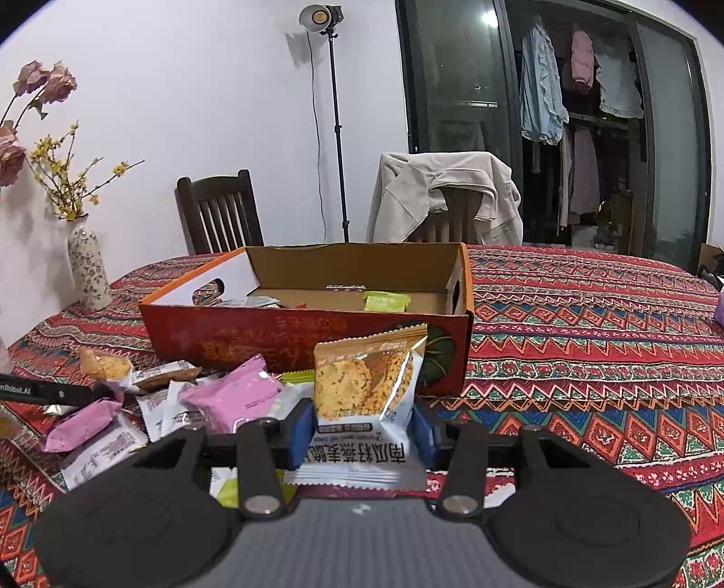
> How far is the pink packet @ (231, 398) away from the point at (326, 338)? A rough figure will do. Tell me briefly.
~3 inches
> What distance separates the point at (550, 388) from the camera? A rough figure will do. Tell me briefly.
Close to 10 inches.
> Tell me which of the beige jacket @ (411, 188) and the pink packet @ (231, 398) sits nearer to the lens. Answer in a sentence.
I'd say the pink packet.
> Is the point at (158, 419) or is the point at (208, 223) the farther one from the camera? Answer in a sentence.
The point at (208, 223) is further away.
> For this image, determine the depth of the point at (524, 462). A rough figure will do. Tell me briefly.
3 inches or so.
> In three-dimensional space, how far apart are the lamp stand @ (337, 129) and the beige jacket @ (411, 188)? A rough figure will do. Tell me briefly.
Approximately 33 inches.
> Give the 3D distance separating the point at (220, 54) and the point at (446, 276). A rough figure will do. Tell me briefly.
About 50 inches.
